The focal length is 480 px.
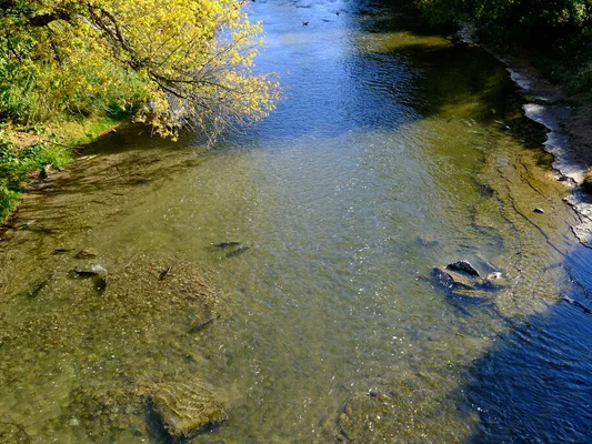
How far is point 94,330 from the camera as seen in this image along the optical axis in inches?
509

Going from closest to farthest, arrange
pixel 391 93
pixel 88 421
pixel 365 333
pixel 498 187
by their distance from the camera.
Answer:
pixel 88 421
pixel 365 333
pixel 498 187
pixel 391 93

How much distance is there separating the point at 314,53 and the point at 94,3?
2332 cm

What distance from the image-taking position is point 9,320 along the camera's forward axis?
13184 mm

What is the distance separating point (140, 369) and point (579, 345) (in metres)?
11.3

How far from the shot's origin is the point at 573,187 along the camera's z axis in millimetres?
19617

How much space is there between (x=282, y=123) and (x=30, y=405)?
17514 millimetres

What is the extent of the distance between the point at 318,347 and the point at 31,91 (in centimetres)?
1400

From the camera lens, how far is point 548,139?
77.2ft

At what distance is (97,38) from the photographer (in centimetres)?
1484

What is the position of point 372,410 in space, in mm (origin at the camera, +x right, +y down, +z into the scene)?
(1748, 4293, 10920)

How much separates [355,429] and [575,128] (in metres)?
20.4

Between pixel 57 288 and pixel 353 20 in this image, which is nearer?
pixel 57 288

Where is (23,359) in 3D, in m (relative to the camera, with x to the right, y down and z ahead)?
(-6.89, 3.47, 12.09)

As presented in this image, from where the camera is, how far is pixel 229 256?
51.5 ft

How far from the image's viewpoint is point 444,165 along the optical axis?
21163 mm

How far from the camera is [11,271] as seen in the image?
14.9m

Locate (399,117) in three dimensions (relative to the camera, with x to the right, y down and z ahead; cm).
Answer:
(555, -563, 2572)

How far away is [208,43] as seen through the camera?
698 inches

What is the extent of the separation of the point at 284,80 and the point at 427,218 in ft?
52.6

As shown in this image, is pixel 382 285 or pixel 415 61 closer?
pixel 382 285

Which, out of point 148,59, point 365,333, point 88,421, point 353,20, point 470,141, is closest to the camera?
point 88,421

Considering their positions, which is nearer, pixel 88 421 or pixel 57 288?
pixel 88 421
